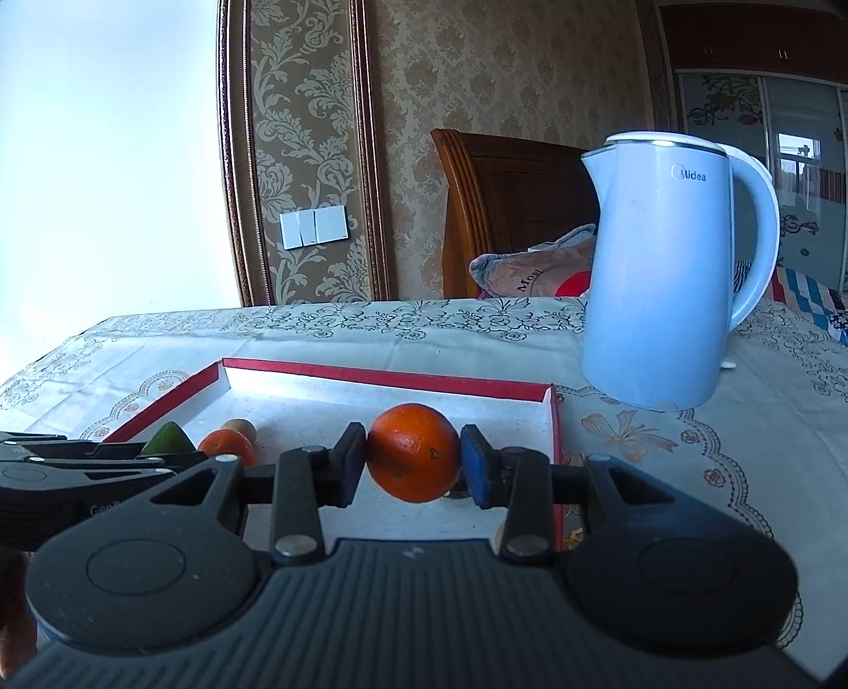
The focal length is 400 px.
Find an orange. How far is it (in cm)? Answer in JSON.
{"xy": [414, 452], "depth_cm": 12.5}
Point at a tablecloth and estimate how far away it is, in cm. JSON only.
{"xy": [689, 451], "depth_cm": 23.3}
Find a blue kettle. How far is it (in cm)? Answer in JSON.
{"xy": [663, 271], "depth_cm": 26.8}
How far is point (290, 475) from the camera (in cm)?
8.0
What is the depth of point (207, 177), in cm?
78.6
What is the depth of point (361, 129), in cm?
94.8
